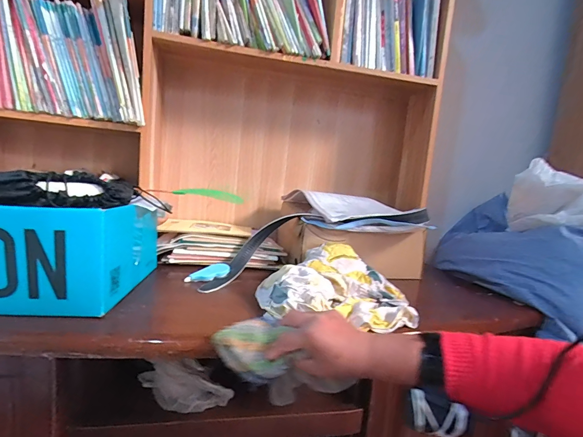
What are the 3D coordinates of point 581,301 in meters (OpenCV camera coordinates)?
(0.591, 0.168, 0.657)

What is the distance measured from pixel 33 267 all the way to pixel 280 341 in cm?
36.6

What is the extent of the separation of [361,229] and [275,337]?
0.429 meters

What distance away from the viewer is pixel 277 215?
1.043 m

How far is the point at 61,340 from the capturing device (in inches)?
16.79

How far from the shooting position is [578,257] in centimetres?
69.7

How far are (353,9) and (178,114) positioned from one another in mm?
571

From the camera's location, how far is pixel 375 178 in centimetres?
128.2

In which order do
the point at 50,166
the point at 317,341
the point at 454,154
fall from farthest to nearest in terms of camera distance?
1. the point at 454,154
2. the point at 50,166
3. the point at 317,341

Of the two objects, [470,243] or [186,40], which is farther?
[470,243]

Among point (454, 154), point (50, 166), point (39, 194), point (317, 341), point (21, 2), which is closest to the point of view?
point (317, 341)

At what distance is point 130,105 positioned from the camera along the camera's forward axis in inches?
28.54

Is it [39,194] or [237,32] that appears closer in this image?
[39,194]

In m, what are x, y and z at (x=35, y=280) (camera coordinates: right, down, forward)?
(-0.367, 0.088, 0.463)

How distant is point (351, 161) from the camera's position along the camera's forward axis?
1.238 metres

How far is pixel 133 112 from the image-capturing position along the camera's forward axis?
730 millimetres

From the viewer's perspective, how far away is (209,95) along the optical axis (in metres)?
0.981

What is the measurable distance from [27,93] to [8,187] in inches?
15.66

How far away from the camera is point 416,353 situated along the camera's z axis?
1.259ft

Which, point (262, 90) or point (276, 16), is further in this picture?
point (262, 90)

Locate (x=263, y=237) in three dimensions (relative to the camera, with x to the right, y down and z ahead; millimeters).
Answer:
(-70, 45, 791)

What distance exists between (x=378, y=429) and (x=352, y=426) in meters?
0.069

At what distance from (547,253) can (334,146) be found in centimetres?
71.3
